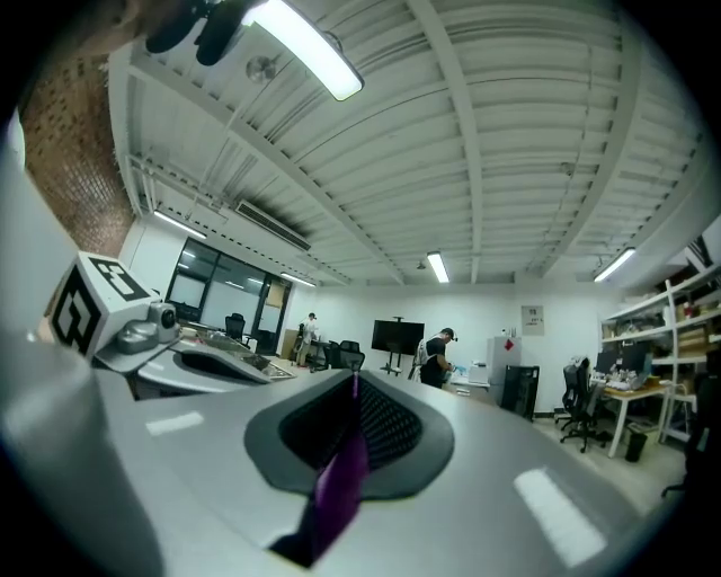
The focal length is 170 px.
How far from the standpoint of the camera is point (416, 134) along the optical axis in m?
1.471

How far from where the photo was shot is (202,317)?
3.366 meters

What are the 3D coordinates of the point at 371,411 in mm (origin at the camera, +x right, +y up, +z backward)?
(8, -84, -83)

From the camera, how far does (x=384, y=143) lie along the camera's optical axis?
63.56 inches

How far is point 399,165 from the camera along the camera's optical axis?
1834 mm

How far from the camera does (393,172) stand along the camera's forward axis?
1943mm

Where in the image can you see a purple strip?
[338,484]

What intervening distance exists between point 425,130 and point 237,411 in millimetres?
2171

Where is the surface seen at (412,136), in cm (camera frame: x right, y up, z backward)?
(58.4, 142.5, -149.9)

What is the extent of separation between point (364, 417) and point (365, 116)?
2.065 m

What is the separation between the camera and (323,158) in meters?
1.830

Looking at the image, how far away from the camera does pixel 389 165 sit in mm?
1852

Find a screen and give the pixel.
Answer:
[397,334]

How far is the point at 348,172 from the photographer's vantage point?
2014mm
